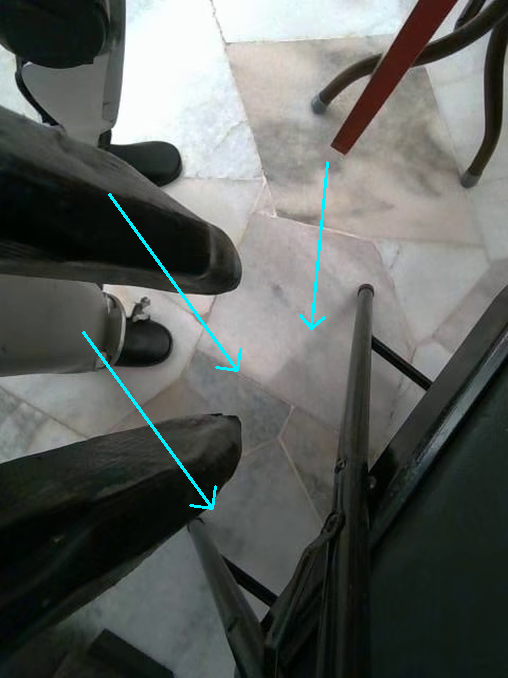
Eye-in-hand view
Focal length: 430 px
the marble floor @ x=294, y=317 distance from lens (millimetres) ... 666
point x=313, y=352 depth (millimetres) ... 664
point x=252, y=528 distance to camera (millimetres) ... 636
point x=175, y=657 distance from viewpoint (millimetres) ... 619
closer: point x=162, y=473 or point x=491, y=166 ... point x=162, y=473
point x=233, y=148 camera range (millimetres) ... 671
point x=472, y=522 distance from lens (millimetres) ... 234
